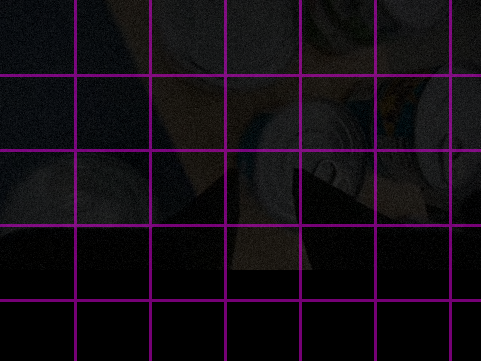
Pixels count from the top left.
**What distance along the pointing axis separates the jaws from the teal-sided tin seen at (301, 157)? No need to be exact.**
Around 34 mm

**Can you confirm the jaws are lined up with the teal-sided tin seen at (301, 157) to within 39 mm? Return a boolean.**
True

